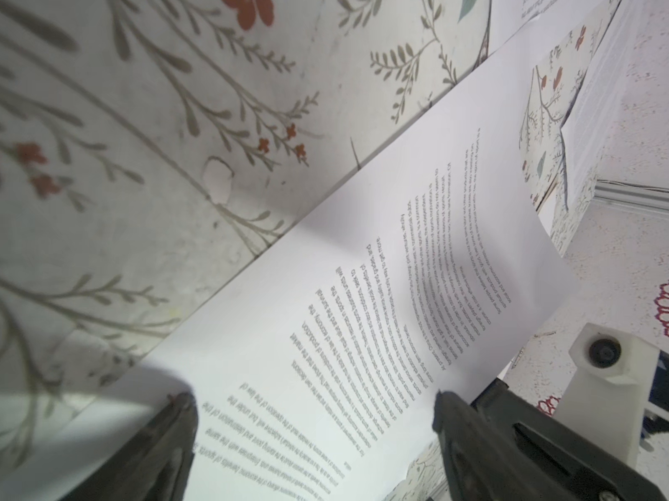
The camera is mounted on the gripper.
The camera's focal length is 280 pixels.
Give the depth of the spot at pixel (494, 102) relative to the camera. (Unit: centimetres)
Close to 15.7 centimetres.
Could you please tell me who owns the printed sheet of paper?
The photo doesn't show who owns the paper, so I can't tell.
The spot at pixel (569, 54) is how far from the camera (centimetres)?
About 20.7 centimetres from the camera.
How far into the scene is the bowed sheet at (398, 303), counting from the camera (centimetres)?
It's roughly 16.1 centimetres from the lens.
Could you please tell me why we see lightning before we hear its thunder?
Light travels through air much faster than sound does.
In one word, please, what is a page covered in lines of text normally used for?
Reading
If you measured straight from the spot at pixel (569, 54) to the bowed sheet at (398, 303) with a ruler, what would you get (centimetres)?
I get 21.2 centimetres.
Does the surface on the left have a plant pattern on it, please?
Yes, it does.
